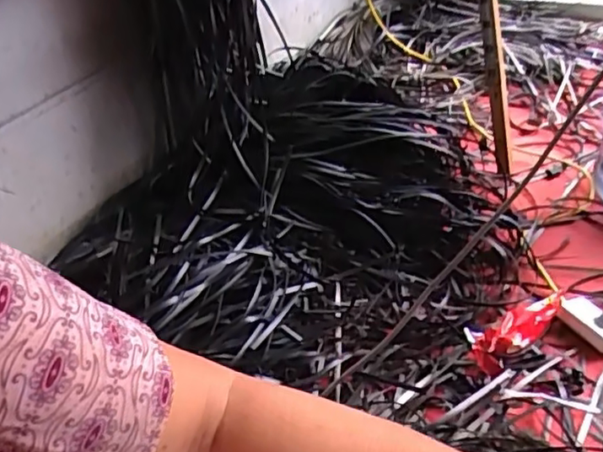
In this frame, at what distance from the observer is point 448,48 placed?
178.1 cm

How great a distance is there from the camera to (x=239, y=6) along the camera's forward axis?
52.37 inches

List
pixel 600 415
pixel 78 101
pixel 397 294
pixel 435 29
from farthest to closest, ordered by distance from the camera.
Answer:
pixel 435 29 → pixel 78 101 → pixel 397 294 → pixel 600 415

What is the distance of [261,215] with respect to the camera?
3.918 feet

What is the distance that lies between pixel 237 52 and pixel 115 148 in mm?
338

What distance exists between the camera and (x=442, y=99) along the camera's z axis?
1595 millimetres

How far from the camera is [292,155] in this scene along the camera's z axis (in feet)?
4.244

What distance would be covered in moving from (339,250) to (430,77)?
2.588 feet

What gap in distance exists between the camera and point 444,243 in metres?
1.164

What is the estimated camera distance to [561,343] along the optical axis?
3.280 feet

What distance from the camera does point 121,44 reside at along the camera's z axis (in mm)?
1260

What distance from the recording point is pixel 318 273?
1.108m

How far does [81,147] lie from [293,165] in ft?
1.486

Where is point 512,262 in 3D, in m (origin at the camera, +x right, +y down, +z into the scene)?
(0.392, 0.068, 1.126)

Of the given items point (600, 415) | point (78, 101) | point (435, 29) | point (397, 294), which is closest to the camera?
point (600, 415)

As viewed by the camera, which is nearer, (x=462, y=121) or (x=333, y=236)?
(x=333, y=236)

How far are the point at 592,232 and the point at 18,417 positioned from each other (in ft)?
3.904

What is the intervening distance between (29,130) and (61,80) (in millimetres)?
118

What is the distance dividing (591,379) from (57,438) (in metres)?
0.910

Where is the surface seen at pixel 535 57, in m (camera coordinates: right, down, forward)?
(0.670, -0.483, 1.738)

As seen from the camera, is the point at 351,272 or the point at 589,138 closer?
the point at 351,272

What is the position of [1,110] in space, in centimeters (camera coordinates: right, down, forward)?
(-56.5, -21.6, 114.0)

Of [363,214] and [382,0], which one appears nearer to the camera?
[363,214]
